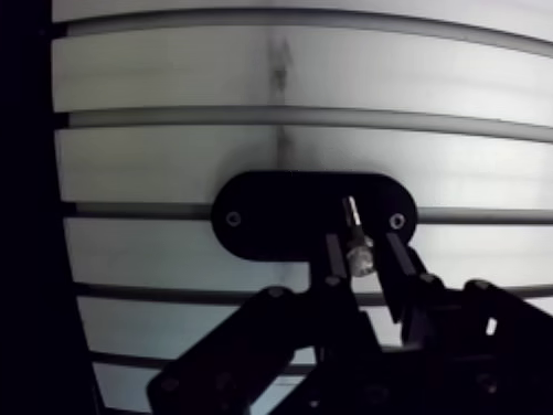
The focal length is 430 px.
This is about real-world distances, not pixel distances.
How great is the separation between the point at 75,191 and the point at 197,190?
7.0 cm

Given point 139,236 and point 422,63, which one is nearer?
point 422,63

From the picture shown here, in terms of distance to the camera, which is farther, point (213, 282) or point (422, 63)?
point (213, 282)

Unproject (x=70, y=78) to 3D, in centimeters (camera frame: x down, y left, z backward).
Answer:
(-6.8, 11.0, -19.9)

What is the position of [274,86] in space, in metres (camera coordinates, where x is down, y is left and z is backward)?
(-0.059, 0.001, -0.201)

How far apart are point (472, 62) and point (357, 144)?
7.7 cm

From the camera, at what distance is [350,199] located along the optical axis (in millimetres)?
200

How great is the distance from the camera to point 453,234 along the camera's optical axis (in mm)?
222

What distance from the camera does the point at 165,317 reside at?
0.236m

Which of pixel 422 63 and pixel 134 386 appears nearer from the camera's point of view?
pixel 422 63

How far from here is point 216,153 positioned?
0.210 metres

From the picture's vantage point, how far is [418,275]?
141mm

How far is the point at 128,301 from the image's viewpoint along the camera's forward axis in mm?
234

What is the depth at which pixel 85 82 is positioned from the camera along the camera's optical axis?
7.85 inches

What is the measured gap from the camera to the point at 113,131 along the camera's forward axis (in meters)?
0.207

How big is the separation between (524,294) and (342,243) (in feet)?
0.501

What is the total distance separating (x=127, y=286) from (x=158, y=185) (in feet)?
0.209

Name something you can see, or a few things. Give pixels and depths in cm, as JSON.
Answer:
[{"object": "black holder", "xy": [262, 215], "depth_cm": 20.6}]
